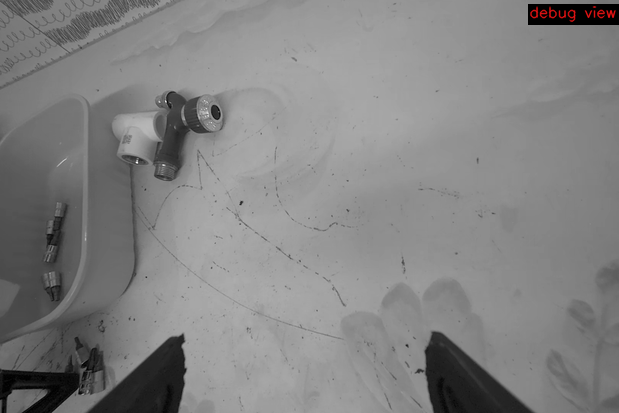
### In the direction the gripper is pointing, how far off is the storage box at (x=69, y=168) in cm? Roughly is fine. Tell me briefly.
Looks like 29 centimeters.

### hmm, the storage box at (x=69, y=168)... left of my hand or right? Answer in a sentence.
It's left for the storage box at (x=69, y=168).

